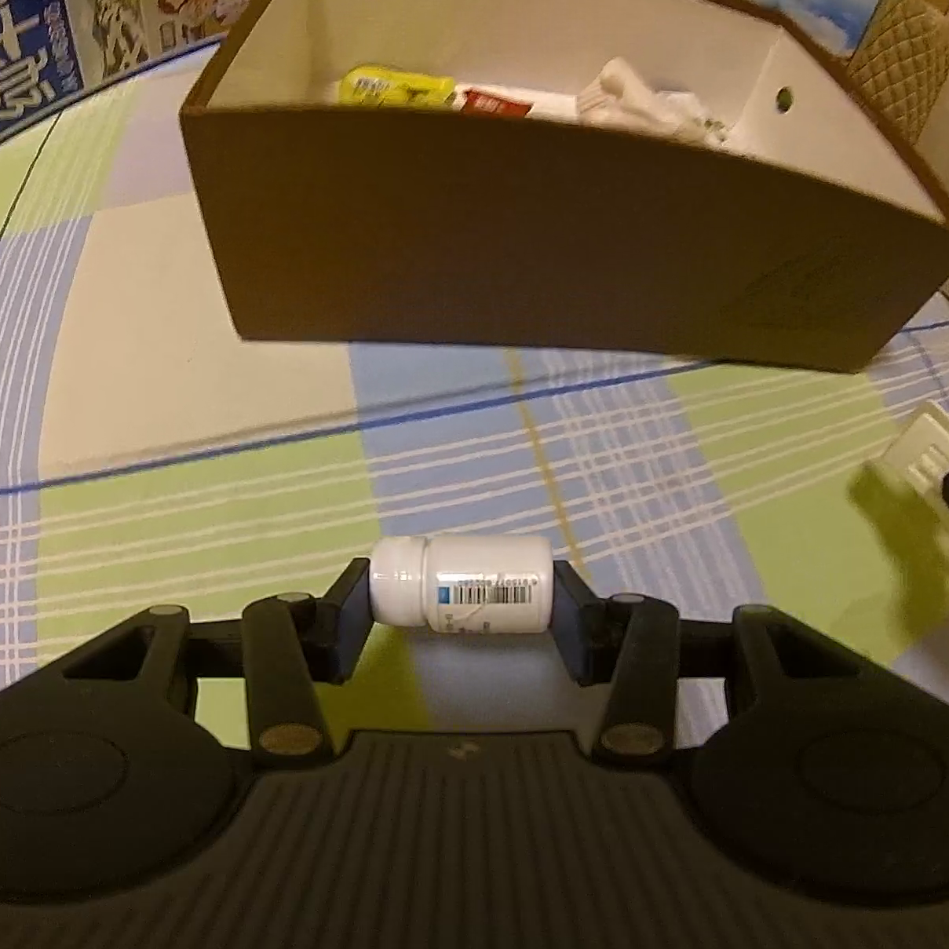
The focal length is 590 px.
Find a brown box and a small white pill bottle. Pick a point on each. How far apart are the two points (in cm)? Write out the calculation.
Brown box: pixel (798, 246), depth: about 20.1 cm
Small white pill bottle: pixel (449, 582), depth: about 13.6 cm
Gap in the image plane: about 17.8 cm
Depth gap = 20.1 - 13.6 = 6.5 cm
Total distance = sqrt(gap in the image plane^2 + depth gap^2) = sqrt(17.8^2 + 6.5^2) = 18.9 cm
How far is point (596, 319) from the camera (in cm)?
24.6
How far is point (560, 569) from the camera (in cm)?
14.2
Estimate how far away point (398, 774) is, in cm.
5.5
